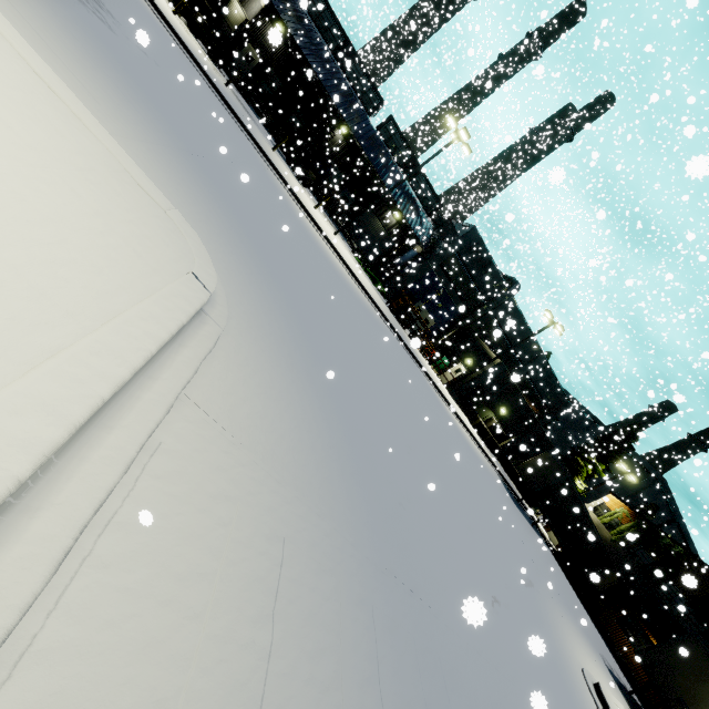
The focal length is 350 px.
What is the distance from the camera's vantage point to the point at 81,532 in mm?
1866

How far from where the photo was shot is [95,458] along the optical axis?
2109mm

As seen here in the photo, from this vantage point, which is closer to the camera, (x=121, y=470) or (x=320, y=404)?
(x=121, y=470)

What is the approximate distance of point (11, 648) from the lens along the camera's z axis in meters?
1.47

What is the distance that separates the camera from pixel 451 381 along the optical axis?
3100 centimetres

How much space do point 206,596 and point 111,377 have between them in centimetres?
153

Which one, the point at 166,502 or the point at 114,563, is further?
the point at 166,502

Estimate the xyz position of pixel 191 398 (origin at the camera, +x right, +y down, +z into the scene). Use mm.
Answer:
(-1486, 398, 3225)

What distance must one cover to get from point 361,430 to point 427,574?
2.50 meters

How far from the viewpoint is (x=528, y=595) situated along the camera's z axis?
11055 millimetres

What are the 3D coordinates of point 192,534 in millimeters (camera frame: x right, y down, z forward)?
(-1119, 1242, 2445)

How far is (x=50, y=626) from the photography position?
160cm

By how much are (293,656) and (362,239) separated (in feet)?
129

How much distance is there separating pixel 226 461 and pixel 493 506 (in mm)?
15546

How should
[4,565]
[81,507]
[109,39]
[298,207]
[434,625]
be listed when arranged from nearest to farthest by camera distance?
1. [4,565]
2. [81,507]
3. [434,625]
4. [109,39]
5. [298,207]

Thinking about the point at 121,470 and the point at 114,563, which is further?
the point at 121,470

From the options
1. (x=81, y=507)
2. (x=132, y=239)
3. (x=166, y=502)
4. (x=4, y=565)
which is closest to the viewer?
(x=4, y=565)

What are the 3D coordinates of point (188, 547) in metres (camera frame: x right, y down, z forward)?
(-1.11, 1.29, 2.37)

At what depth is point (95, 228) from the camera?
119 inches

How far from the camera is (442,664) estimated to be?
4.27 metres

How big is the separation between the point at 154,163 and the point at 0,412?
5.43 meters

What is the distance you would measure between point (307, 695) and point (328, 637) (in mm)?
494

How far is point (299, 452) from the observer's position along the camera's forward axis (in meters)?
4.30
